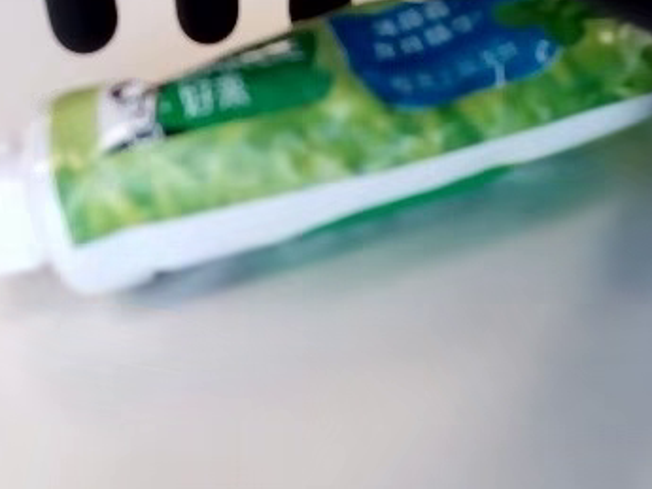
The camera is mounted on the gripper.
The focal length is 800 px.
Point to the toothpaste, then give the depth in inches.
(303,133), 3.5 inches
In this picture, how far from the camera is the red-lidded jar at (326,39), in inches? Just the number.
not in the image
